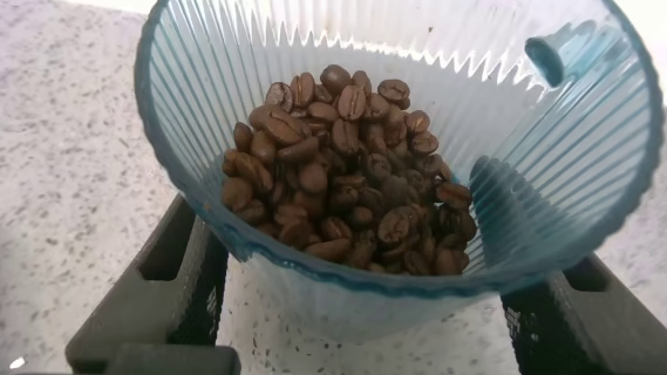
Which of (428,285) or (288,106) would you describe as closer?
(428,285)

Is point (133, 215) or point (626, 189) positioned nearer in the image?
point (626, 189)

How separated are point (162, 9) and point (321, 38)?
0.060m

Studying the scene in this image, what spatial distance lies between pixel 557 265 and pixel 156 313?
72 mm

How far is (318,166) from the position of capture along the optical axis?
11.0cm

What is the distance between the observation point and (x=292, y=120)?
0.114 meters

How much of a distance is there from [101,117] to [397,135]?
7.02 inches

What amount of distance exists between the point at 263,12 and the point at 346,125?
4.3cm

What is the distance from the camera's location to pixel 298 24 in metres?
0.125

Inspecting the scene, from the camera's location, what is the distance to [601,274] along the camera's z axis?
8.3cm

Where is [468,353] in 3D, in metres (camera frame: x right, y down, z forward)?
(0.061, 0.074, 0.172)

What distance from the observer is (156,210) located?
0.623ft

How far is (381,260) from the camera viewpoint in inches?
4.31

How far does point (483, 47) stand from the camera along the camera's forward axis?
12.4cm

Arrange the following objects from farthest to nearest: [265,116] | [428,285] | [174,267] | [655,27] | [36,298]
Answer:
[655,27] → [36,298] → [265,116] → [174,267] → [428,285]

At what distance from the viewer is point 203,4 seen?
0.319 ft

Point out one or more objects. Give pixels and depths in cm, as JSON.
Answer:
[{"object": "cup", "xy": [573, 192], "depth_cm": 9.2}]

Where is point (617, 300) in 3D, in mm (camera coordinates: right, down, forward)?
(57, 23, 78)
